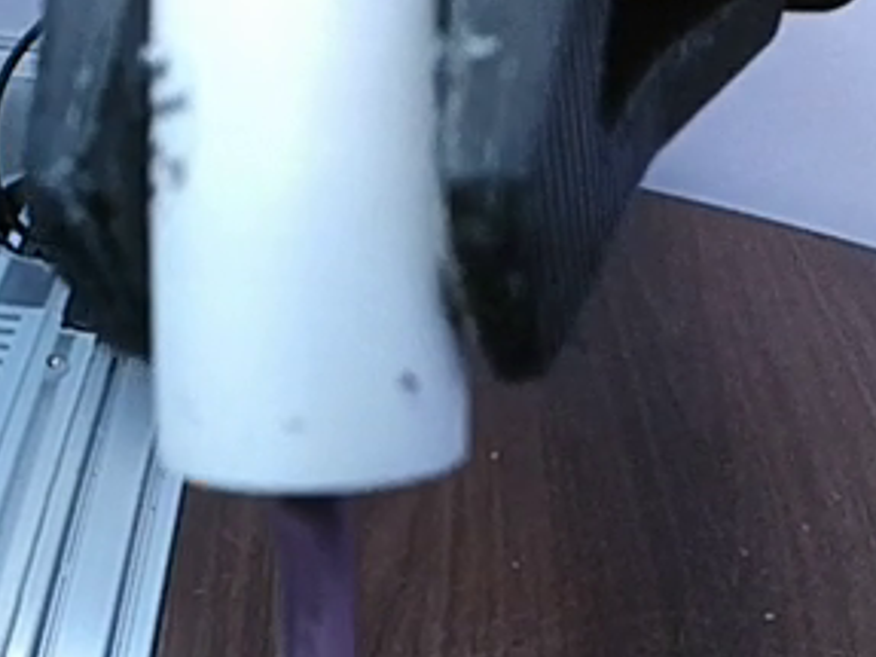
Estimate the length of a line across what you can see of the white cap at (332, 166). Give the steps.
Real size ≈ 1.3 cm
Opposite edges: (155, 171), (438, 164)
Apparent size = sqrt((438 - 155)^2 + (171 - 164)^2) = 283 px
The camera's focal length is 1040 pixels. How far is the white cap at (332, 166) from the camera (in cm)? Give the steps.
Distance = focal length * real size / apparent size = 1040 * 1.3 / 283 = 4.8 cm
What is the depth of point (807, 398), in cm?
59.0
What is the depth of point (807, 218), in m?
0.785
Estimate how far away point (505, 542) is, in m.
0.481
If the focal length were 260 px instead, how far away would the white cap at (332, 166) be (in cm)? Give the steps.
Distance = focal length * real size / apparent size = 260 * 1.3 / 283 = 1.2 cm
